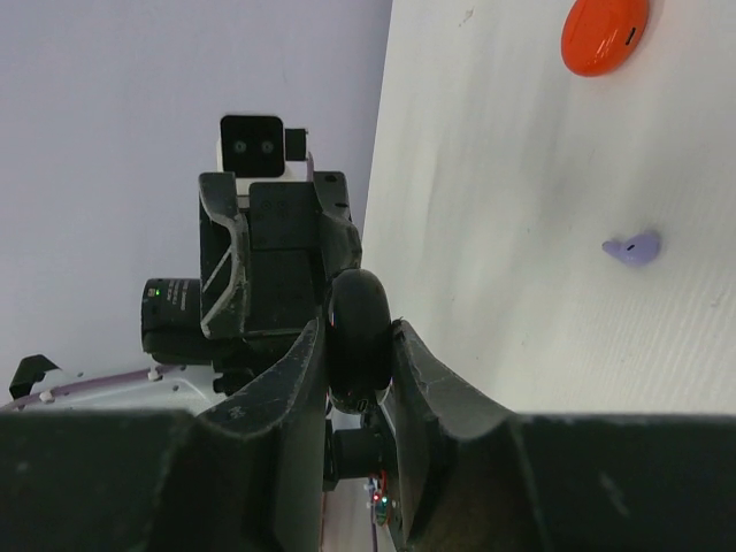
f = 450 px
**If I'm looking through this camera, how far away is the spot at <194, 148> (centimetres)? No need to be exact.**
About 69 centimetres.

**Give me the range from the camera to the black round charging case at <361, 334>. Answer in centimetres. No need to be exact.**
Close to 13 centimetres.

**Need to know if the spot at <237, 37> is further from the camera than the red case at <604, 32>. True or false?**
True.

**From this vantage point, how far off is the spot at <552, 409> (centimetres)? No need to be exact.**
It's 29 centimetres away.

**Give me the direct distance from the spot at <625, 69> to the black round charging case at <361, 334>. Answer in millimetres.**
Around 219 millimetres, point to point.

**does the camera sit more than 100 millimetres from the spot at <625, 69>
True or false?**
True.

